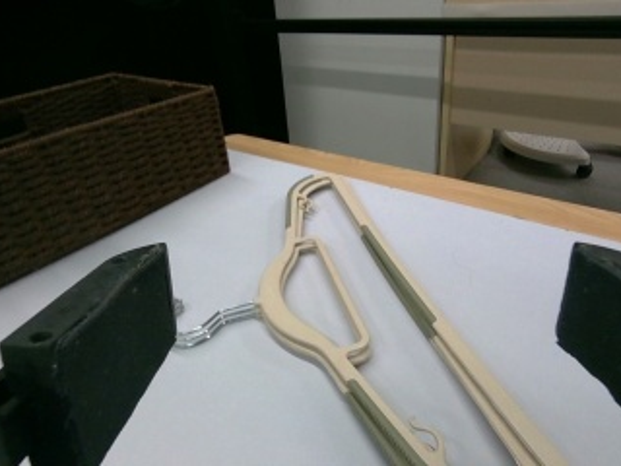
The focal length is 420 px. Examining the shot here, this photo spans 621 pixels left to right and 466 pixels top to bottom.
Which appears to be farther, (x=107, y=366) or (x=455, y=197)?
(x=455, y=197)

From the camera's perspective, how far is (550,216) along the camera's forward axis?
459 mm

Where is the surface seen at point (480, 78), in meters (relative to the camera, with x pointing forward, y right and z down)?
(1.378, 0.567, -0.514)

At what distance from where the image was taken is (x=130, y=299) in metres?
0.078

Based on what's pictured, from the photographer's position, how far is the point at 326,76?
5.530 ft

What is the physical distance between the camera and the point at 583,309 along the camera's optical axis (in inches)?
3.42

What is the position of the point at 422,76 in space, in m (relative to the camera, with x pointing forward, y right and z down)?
(1.453, 0.391, -0.545)

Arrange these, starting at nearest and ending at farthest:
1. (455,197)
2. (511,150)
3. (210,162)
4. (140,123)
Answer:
(140,123), (455,197), (210,162), (511,150)

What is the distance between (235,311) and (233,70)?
1435mm

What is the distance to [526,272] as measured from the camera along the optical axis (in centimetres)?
35.8

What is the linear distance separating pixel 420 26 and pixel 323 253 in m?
0.945

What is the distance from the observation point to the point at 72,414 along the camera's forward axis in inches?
2.46

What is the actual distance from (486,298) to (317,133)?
1.596m

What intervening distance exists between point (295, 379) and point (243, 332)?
0.217 feet

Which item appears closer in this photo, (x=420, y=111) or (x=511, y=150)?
(x=420, y=111)

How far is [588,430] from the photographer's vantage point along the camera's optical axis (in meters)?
0.238

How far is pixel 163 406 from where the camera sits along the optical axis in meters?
0.289
